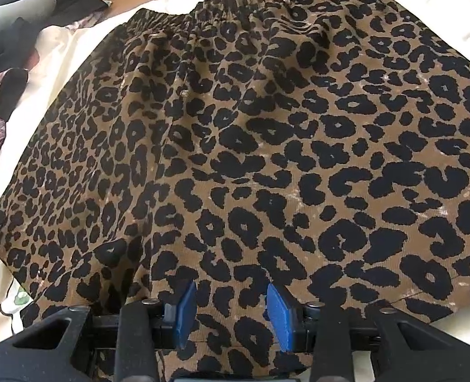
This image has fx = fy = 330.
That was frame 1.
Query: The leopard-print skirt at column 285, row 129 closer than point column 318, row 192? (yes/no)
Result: no
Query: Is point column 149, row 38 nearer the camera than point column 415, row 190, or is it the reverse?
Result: point column 415, row 190
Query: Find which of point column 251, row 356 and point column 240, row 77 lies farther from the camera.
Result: point column 240, row 77
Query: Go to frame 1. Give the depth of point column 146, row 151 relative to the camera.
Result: 0.276 m
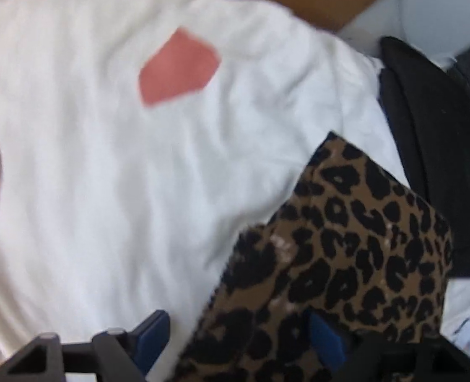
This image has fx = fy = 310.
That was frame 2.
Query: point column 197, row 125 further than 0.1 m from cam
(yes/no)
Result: yes
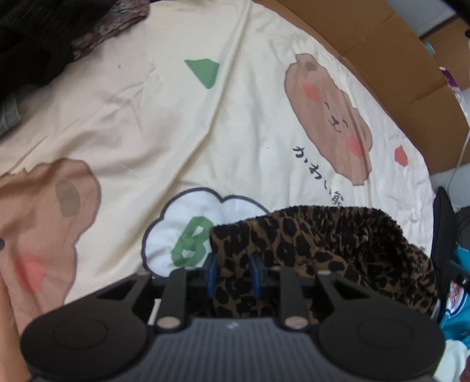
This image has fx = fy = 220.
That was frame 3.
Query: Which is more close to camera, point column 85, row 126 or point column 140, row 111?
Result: point column 85, row 126
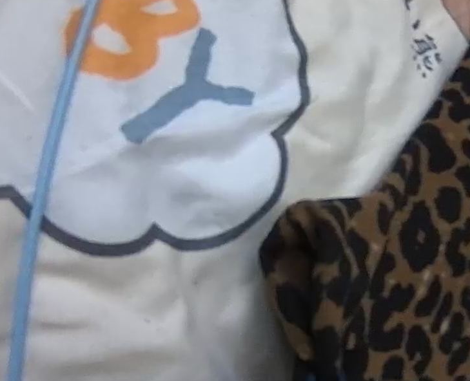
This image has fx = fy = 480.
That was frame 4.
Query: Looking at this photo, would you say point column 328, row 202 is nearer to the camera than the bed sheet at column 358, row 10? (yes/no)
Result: yes
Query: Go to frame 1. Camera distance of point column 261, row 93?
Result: 0.263 m
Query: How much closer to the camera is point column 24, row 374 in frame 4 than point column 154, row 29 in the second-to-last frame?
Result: 0.084 m
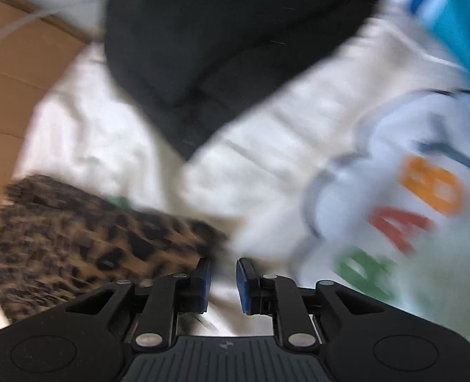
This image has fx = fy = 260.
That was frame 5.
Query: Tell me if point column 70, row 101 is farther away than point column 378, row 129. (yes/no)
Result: yes
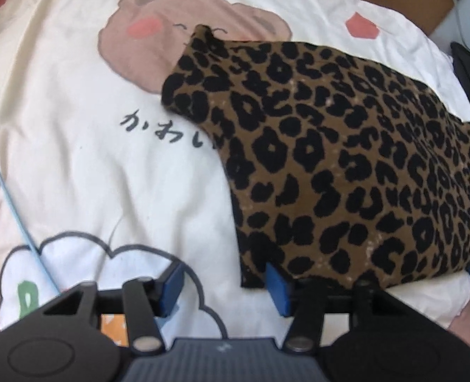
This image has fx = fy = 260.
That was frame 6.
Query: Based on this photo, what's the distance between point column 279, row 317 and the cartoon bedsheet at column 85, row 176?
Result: 0.169 m
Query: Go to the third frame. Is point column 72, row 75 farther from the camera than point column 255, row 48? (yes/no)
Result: no
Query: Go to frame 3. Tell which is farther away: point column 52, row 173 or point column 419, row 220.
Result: point column 419, row 220
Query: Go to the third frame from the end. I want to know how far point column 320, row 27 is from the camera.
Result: 0.183 m
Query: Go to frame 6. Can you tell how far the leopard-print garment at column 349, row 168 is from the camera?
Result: 0.166 m
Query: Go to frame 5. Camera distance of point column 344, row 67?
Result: 0.154 m
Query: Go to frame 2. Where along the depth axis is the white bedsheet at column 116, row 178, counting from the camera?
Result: 0.168 m
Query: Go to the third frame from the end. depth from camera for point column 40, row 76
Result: 0.122 m
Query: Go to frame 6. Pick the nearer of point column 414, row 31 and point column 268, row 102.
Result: point column 268, row 102
